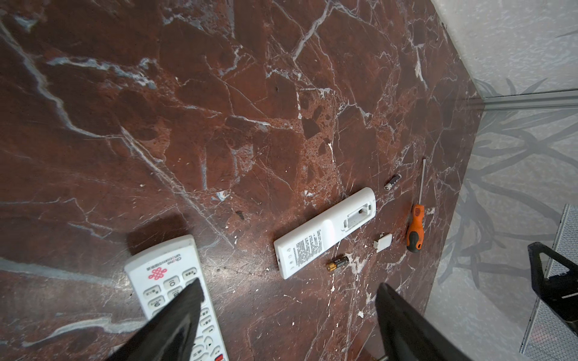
- If you cropped inward from the right edge of this photo, which would be cut off first, the remote control or the buttoned remote?
- the remote control
- If a sideways scanning beam hits the remote control after the buttoned remote, is it travelling toward the left or right?
- right
- Under the rule 'ignore the buttoned remote unless it is the nearer of it and the remote control to the lens', is the buttoned remote ignored?
- no
